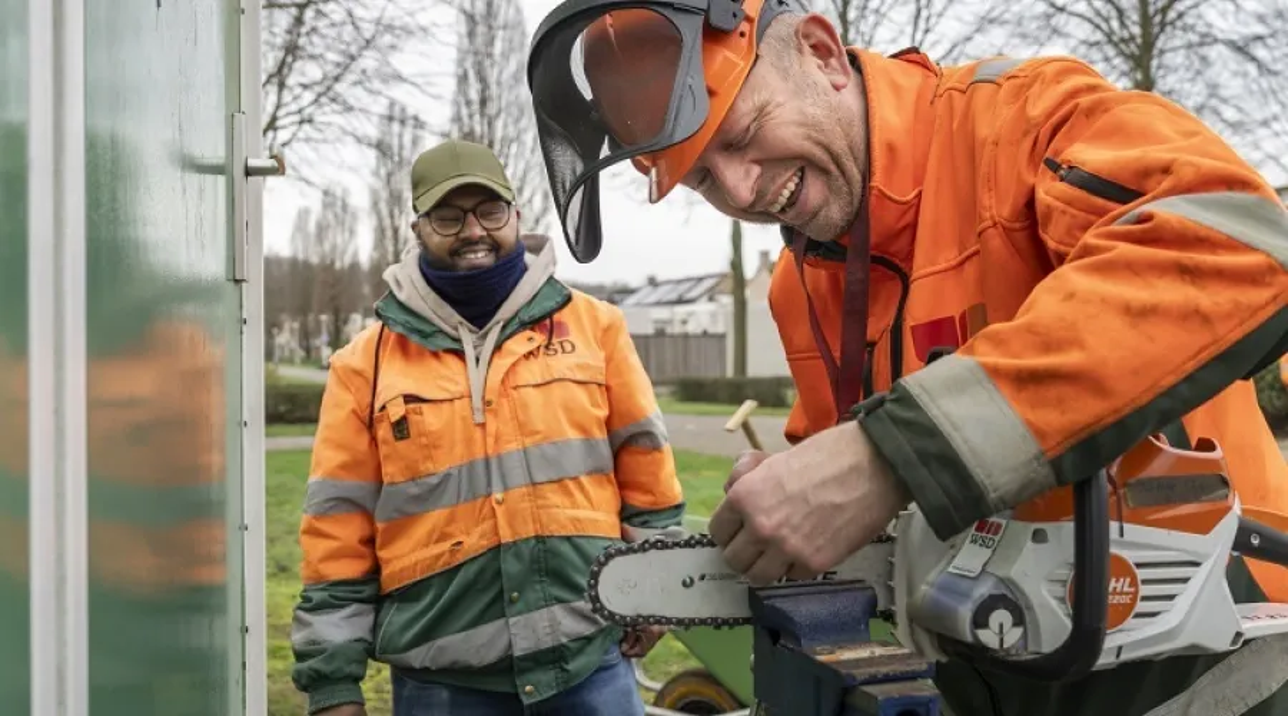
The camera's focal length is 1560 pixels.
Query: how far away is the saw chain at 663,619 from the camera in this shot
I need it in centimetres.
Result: 182.1 cm.
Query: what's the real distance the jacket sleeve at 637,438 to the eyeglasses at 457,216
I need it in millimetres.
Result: 487 mm.
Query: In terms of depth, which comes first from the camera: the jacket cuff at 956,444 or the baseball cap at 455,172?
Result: The jacket cuff.
